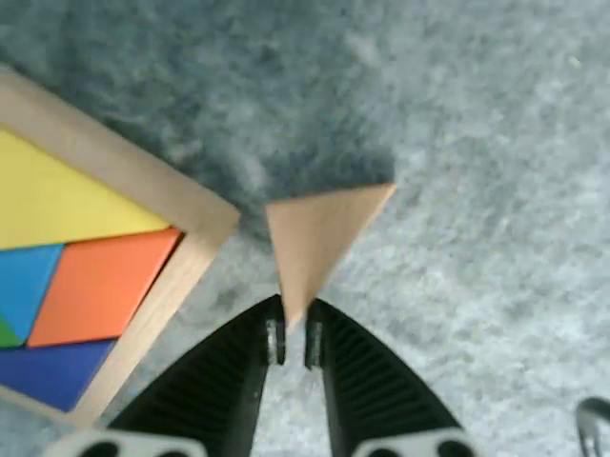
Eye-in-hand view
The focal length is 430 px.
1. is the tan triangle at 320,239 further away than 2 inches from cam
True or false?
true
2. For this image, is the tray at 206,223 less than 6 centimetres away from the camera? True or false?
false
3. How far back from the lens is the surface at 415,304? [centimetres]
about 13.5 centimetres
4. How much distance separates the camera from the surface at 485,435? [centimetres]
about 16.6 centimetres
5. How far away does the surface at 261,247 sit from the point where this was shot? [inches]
about 5.1 inches
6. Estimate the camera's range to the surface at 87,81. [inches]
about 4.2 inches
